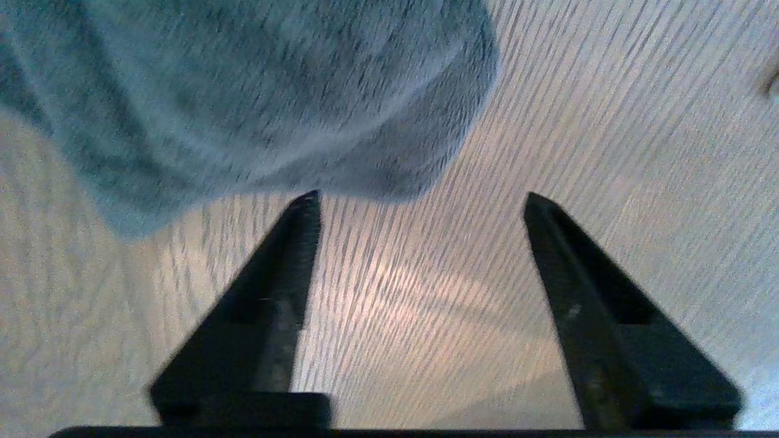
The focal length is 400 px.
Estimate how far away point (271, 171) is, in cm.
16.8
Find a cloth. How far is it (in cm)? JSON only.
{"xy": [255, 92], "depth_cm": 13.1}
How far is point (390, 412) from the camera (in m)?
0.324
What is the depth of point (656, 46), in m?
0.160
